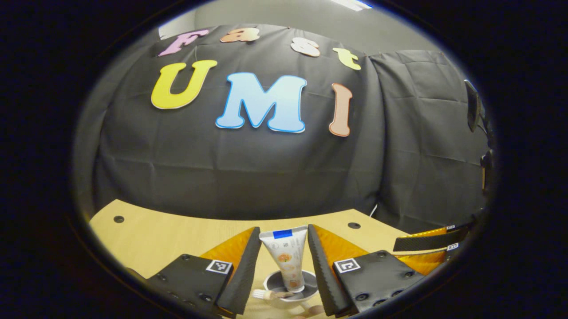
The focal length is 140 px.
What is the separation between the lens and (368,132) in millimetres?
815

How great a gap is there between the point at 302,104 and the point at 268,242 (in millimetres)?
705

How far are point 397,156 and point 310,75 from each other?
827 millimetres

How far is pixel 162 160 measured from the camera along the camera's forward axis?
18.69 inches

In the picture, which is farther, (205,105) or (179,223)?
(205,105)

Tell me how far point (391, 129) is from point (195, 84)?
1.229 meters

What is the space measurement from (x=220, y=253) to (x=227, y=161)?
55.5 cm

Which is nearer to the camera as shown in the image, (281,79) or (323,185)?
(281,79)

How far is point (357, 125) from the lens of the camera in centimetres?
79.6

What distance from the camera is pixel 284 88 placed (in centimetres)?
61.8

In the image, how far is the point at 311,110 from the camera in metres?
0.678

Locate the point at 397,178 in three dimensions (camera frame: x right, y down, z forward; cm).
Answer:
(79.0, 11.7, 75.6)

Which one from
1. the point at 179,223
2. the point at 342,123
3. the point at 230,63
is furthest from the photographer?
the point at 342,123

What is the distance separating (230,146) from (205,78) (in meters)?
0.426

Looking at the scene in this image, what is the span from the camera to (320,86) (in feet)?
2.245

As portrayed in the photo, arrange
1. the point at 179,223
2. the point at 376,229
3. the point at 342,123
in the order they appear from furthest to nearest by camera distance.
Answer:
the point at 342,123, the point at 376,229, the point at 179,223

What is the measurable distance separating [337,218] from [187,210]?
716 millimetres

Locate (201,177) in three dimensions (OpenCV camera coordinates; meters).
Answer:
(-0.369, 0.072, 0.550)

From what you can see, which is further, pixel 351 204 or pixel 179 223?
pixel 351 204

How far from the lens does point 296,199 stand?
2.340 feet

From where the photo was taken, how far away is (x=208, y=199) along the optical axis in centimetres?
56.9

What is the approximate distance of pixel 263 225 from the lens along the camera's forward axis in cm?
49.9

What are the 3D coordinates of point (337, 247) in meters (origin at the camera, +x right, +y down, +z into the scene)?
(0.037, 0.068, 0.080)
